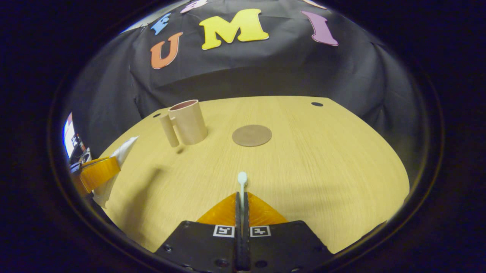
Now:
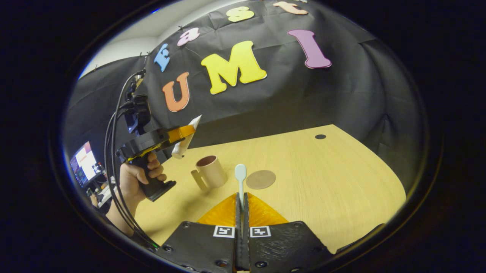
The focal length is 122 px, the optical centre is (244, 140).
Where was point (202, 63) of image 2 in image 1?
[200, 23]
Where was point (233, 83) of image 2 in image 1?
[229, 40]
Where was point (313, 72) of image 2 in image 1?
[317, 46]
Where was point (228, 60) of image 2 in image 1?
[229, 21]
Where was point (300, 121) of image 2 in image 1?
[295, 87]
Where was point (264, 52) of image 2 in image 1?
[270, 20]
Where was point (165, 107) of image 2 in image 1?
[149, 65]
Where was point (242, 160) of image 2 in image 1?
[227, 116]
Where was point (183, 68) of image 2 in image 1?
[179, 30]
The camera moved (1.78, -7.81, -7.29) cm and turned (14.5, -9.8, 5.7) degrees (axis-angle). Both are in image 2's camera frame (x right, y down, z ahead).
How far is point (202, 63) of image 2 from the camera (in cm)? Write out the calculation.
In image 1: (200, 23)
Lens distortion: too large to triangulate
Depth ~ 60.5 cm
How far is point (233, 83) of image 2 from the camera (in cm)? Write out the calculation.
In image 1: (229, 40)
Lens distortion: too large to triangulate
Depth ~ 60.0 cm
